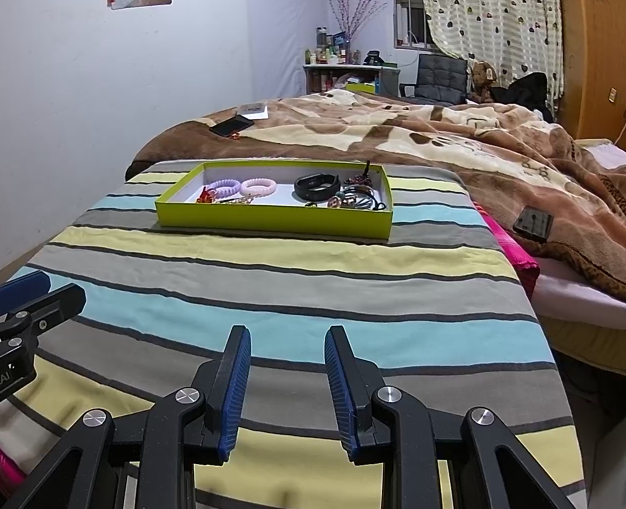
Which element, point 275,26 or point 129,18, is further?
point 275,26

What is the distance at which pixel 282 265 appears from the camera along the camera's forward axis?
29.0 centimetres

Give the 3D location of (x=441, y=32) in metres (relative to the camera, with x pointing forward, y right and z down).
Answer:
(1.940, 1.099, -1.803)

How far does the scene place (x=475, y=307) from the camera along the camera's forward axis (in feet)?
0.785

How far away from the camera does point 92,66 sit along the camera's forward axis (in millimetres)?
1051

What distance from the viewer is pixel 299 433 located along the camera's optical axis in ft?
0.511

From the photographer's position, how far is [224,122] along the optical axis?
3.244ft

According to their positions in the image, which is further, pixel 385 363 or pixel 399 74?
pixel 399 74

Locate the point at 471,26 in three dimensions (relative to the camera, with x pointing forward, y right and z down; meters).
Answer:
(1.801, 1.338, -1.833)

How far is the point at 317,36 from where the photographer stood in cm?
241.0

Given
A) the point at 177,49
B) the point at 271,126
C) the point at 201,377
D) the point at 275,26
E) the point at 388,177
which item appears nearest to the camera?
the point at 201,377

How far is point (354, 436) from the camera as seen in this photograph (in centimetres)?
6.9

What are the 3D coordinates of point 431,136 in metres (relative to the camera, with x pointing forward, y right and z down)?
(0.939, 0.400, -0.388)

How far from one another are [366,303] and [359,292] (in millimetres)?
14

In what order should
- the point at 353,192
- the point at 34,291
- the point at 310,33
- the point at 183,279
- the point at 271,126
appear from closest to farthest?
the point at 34,291
the point at 183,279
the point at 353,192
the point at 271,126
the point at 310,33

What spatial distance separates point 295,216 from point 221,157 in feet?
1.837

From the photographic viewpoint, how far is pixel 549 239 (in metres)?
0.471

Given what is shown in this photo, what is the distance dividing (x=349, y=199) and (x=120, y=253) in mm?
281

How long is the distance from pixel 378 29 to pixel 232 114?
2.150 metres

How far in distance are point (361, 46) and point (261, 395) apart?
3.044 meters

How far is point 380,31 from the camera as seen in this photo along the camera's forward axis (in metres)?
2.272

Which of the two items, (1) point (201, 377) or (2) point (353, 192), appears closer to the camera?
(1) point (201, 377)

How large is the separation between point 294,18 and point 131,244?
264.3 cm
